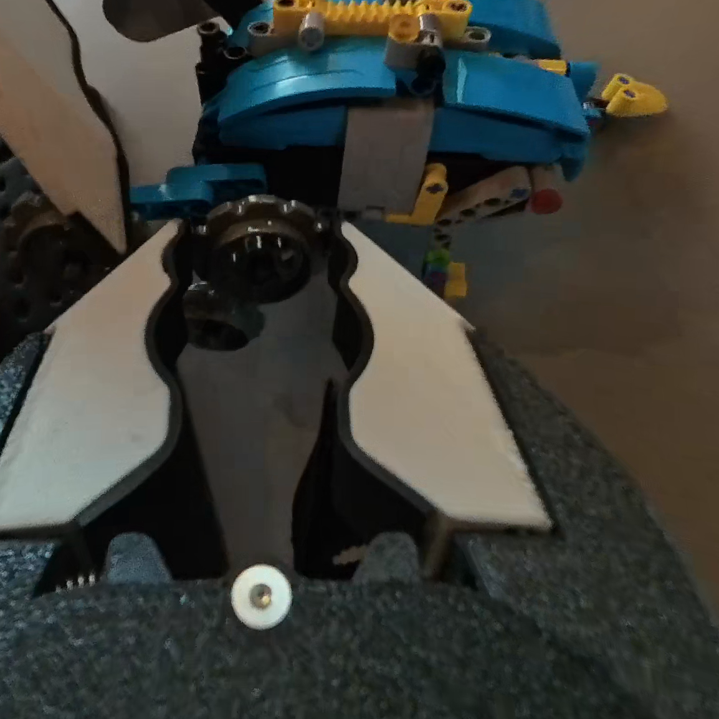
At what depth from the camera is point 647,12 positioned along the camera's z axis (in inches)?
8.29

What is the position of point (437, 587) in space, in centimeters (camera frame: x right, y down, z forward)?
(0.7, 2.3, 5.9)

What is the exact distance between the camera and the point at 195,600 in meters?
0.054

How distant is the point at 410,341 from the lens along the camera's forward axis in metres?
0.094

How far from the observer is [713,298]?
8.17 inches

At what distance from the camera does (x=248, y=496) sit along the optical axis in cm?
24.4

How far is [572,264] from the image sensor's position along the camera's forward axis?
217 millimetres

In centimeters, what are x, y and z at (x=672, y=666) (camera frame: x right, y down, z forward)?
(2.9, 2.9, 6.2)

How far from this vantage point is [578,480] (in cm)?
7.7

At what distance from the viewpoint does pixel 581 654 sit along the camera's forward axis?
0.202ft

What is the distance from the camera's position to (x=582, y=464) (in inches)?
3.12

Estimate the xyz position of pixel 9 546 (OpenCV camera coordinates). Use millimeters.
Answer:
(-42, 22, 58)
